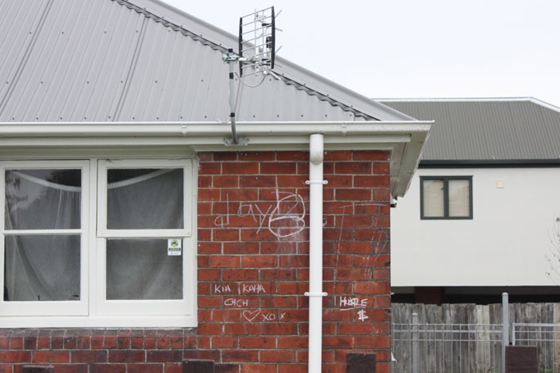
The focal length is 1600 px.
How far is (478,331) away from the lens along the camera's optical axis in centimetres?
2771

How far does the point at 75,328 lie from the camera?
39.1 ft

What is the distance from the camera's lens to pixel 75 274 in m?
12.2

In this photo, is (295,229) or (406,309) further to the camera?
(406,309)

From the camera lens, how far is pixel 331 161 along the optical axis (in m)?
12.0

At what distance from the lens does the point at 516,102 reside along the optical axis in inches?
1845

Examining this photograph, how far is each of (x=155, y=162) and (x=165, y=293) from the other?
1006 millimetres

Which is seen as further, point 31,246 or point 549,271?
point 549,271

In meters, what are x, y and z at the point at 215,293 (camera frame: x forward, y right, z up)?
(11.81, -0.48, -0.79)

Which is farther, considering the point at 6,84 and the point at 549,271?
the point at 549,271

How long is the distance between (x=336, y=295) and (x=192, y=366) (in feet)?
20.9

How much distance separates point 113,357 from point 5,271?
1.16 m

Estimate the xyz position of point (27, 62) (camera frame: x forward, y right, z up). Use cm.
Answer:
(1354, -214, 105)

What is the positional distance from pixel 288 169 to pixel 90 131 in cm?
150

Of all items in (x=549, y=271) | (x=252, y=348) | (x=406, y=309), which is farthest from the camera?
(x=549, y=271)

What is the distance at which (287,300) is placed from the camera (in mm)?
11793

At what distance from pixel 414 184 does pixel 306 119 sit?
95.9 ft

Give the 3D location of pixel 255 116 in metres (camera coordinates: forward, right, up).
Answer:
(12.21, -0.19, 0.53)

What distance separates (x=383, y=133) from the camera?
38.5ft

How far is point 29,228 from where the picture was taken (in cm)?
1238

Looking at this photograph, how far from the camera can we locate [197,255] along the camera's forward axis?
11.9 metres

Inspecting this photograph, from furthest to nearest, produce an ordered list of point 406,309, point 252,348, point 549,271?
point 549,271
point 406,309
point 252,348

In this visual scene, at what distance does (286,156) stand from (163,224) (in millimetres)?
1110
